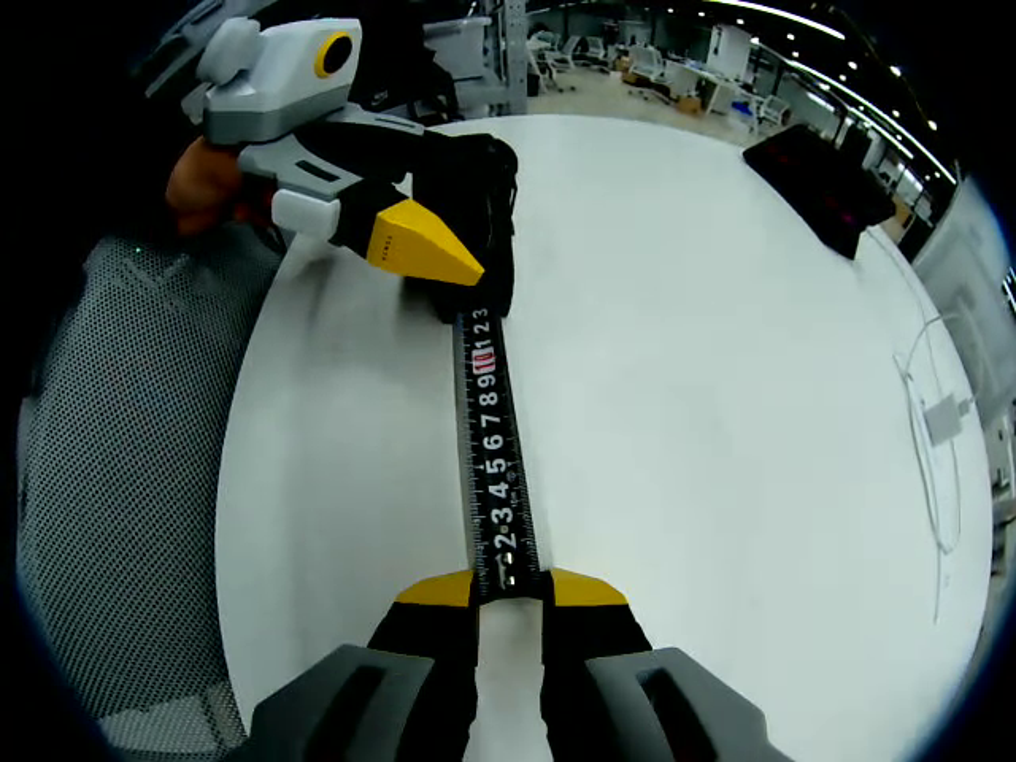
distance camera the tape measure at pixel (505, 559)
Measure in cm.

The tape measure at pixel (505, 559) sits about 10.6 centimetres away.

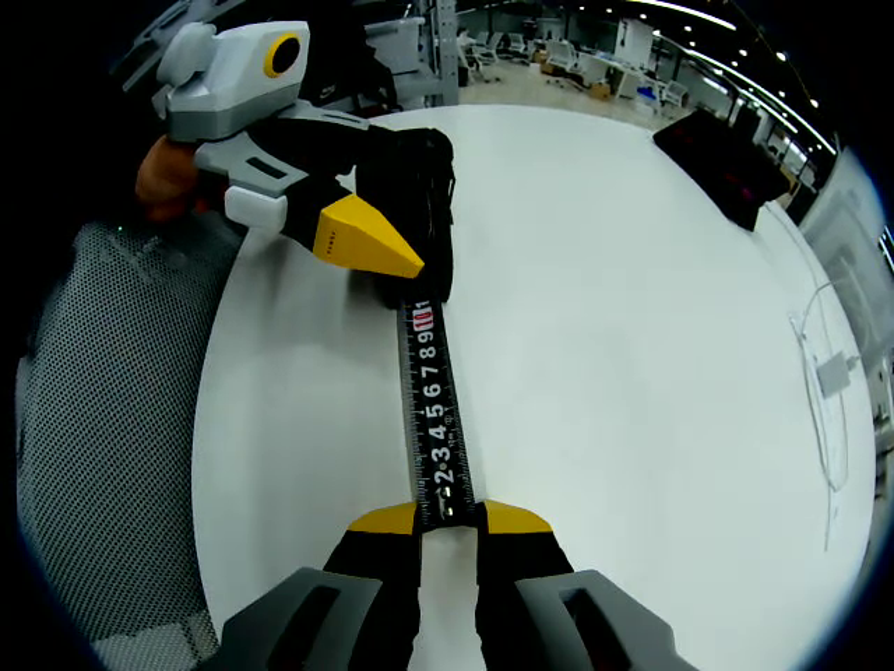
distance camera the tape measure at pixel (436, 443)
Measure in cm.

The tape measure at pixel (436, 443) sits about 11.5 centimetres away.

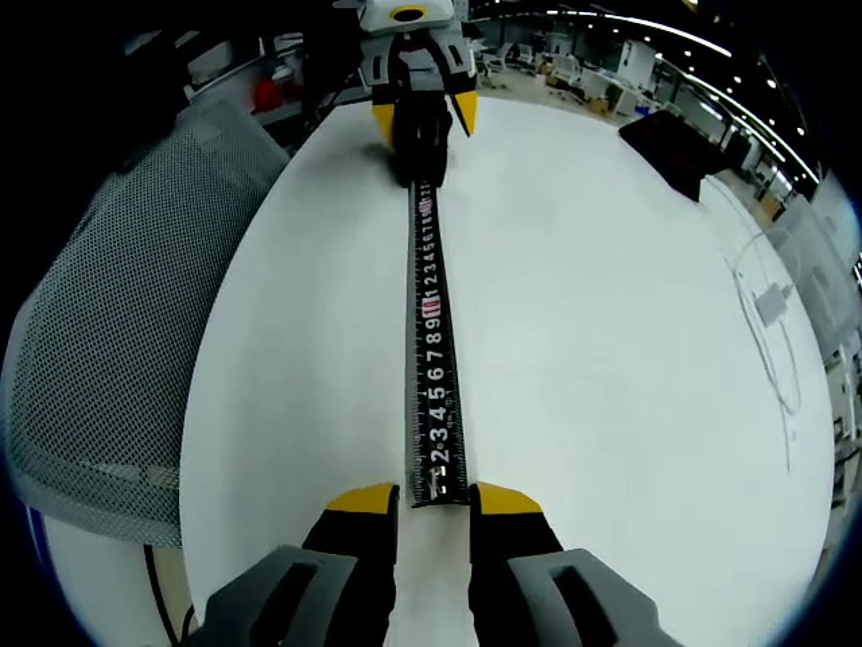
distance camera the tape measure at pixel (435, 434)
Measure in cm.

The tape measure at pixel (435, 434) sits about 12.7 centimetres away.

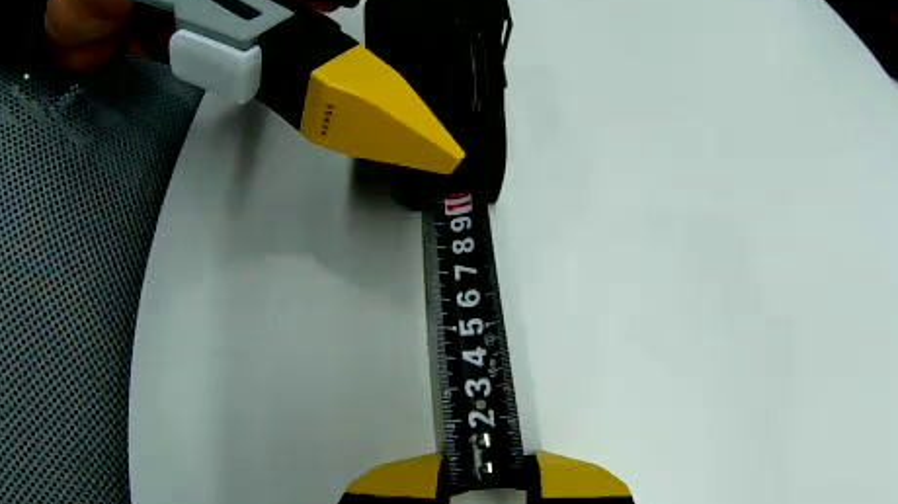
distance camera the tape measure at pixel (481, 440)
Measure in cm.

The tape measure at pixel (481, 440) sits about 10.7 centimetres away.

